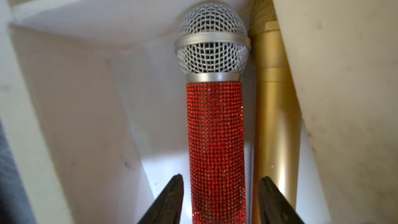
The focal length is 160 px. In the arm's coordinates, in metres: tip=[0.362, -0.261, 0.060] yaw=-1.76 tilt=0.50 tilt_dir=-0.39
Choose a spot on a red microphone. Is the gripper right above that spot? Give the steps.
Red microphone: at (216, 142)
Where the gripper would land: (218, 185)
Gap right in the picture: about -0.002 m
Gap up in the picture: about 0.025 m
Picture right, in the arm's axes = (cos(yaw), sin(yaw)) = (cos(-1.76), sin(-1.76)) = (-0.188, -0.982)
Picture up, in the arm's axes = (-sin(yaw), cos(yaw)) = (0.982, -0.188)
Move = gap right * picture right + gap up * picture up = -0.002 * (-0.188, -0.982) + 0.025 * (0.982, -0.188) = (0.025, -0.003) m
Target = tip + move = (0.362, -0.261) + (0.025, -0.003) = (0.387, -0.264) m
Distance to move = sqrt(0.025^2 + (-0.003)^2) = 0.025 m
Lined up (within 0.02 m)? 0.025 >= 0.02, so no
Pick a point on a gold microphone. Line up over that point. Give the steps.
Gold microphone: at (273, 105)
Where the gripper would land: (218, 185)
Gap right in the picture: about 0.037 m
Gap up in the picture: about 0.044 m
Picture right, in the arm's axes = (cos(yaw), sin(yaw)) = (cos(-1.76), sin(-1.76)) = (-0.188, -0.982)
Picture up, in the arm's axes = (-sin(yaw), cos(yaw)) = (0.982, -0.188)
Move = gap right * picture right + gap up * picture up = 0.037 * (-0.188, -0.982) + 0.044 * (0.982, -0.188) = (0.036, -0.045) m
Target = tip + move = (0.362, -0.261) + (0.036, -0.045) = (0.398, -0.306) m
Distance to move = sqrt(0.036^2 + (-0.045)^2) = 0.058 m
Already lined up (within 0.02 m)? 0.058 >= 0.02, so no
